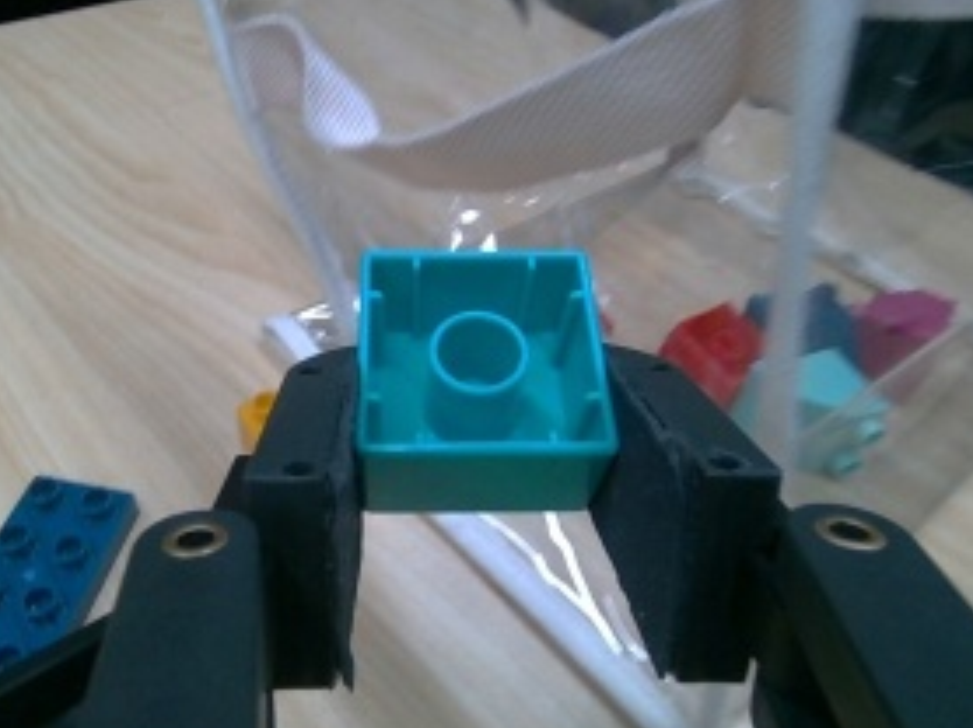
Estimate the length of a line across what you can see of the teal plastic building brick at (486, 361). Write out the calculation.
Physical span ≈ 3.7 cm
Edges: (486, 253), (486, 509)
Span in the image = 509 - 253 = 256 px
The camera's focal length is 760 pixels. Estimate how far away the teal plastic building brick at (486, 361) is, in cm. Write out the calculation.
Depth = focal length * physical span / span in the image = 760 * 3.7 / 256 = 11.0 cm
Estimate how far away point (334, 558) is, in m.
0.075
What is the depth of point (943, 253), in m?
0.356
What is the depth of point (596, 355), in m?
0.097
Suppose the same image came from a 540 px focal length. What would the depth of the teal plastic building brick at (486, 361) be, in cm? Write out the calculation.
Depth = focal length * physical span / span in the image = 540 * 3.7 / 256 = 7.8 cm
